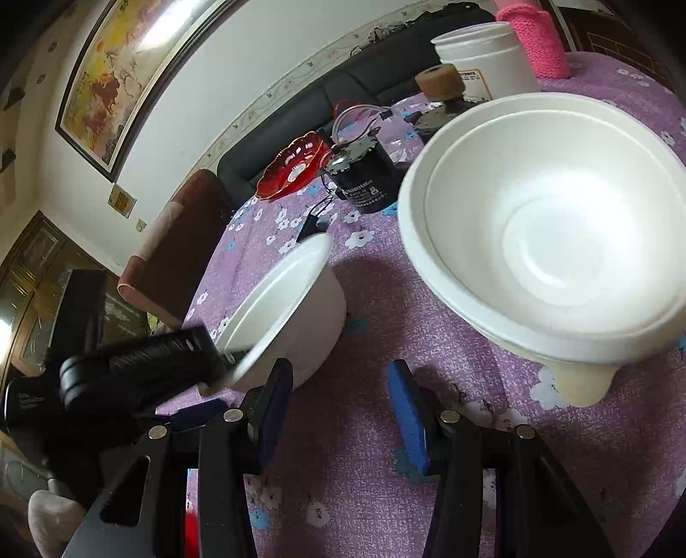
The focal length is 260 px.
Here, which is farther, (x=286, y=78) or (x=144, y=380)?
(x=286, y=78)

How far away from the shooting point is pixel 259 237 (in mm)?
381

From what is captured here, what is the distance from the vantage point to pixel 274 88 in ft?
3.627

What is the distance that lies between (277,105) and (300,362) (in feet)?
5.179

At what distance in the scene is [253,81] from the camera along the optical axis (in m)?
1.064

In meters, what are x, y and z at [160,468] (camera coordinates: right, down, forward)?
(-0.048, 0.047, 0.048)

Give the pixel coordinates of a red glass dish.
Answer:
(296, 165)

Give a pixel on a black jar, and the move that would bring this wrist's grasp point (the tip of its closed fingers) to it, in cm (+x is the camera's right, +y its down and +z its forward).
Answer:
(365,180), offset (2.2, -13.6, 8.2)

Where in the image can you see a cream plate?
[578, 381]

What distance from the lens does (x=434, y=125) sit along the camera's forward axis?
6.12 inches

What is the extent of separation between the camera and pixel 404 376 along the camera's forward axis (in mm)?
101

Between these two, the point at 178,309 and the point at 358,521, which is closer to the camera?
the point at 358,521

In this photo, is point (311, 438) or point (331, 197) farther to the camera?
point (331, 197)

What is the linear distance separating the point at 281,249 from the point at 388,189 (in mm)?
152

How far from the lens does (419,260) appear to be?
0.090 metres

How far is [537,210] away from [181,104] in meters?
1.888

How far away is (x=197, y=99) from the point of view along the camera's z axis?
3.624 feet

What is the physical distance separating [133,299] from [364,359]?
1.344m

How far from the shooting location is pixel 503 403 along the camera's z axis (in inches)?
3.76

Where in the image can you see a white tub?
[484, 56]

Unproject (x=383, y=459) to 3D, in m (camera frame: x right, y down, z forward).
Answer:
(0.023, 0.085, 0.116)
